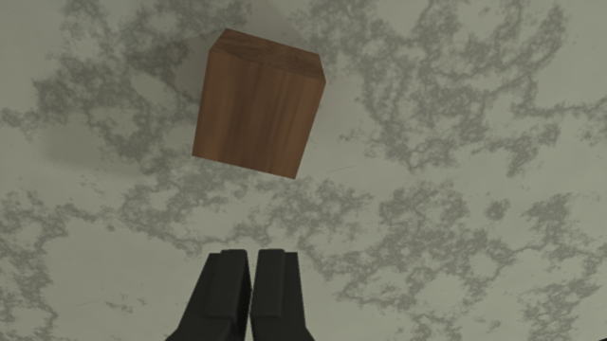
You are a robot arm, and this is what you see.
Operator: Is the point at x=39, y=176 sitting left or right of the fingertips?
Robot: Left.
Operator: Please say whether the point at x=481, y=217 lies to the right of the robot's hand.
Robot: Yep.
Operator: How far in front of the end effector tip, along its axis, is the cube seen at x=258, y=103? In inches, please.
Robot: Approximately 3.5 inches.
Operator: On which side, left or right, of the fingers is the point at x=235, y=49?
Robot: Left.
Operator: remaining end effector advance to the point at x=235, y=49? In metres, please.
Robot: Approximately 0.101 metres.
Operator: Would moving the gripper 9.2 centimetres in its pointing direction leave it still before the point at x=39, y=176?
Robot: Yep.
